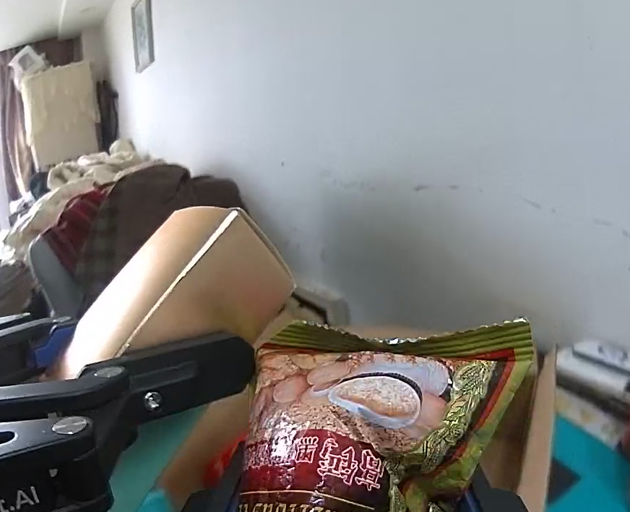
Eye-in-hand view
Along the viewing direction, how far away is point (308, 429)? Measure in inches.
3.2 in
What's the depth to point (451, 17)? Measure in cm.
55.4 cm
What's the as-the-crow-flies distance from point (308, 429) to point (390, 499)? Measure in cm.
2.1 cm
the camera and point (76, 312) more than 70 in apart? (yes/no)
No
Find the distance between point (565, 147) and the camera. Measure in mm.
470 mm
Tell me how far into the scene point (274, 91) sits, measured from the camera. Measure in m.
0.990 m
